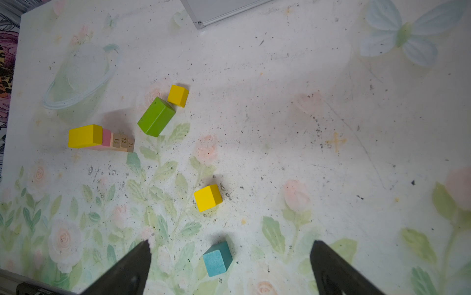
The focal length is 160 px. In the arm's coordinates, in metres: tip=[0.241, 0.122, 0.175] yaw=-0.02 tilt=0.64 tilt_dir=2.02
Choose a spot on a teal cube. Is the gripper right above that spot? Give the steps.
Teal cube: at (217, 258)
Going straight down, the gripper lands at: (263, 201)
Error right in the image ≈ -0.063 m
Error up in the image ≈ -0.072 m
Image right, in the arm's axes = (cos(yaw), sin(yaw)) = (cos(-0.02), sin(-0.02)) = (1.000, -0.020)
Image up, in the arm's axes = (-sin(yaw), cos(yaw)) = (0.020, 1.000)
Move = error right × image right + error up × image up = -0.063 × (1.000, -0.020) + (-0.072) × (0.020, 1.000) = (-0.064, -0.071) m
Target = tip + move = (0.241, 0.122) + (-0.064, -0.071) = (0.177, 0.051) m
Distance to move = √((-0.064)² + (-0.071)²) = 0.096 m
Lined up (within 0.02 m)? 0.096 ≥ 0.02, so no
